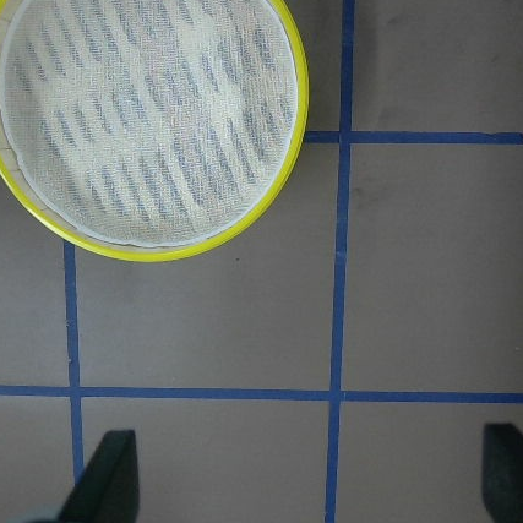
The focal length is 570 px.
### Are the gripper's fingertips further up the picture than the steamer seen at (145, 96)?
No.

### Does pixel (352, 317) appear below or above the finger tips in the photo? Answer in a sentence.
Pixel (352, 317) appears above the finger tips in the photo.

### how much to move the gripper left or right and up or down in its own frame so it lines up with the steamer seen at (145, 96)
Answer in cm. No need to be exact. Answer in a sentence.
To center the steamer seen at (145, 96) on the tool axis, the gripper moves 10 centimeters to the left and 12 centimeters up.

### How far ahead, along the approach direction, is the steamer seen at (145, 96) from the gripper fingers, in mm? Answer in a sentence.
The remaining forward travel before the fingers are even with the steamer seen at (145, 96) is 260 millimeters.

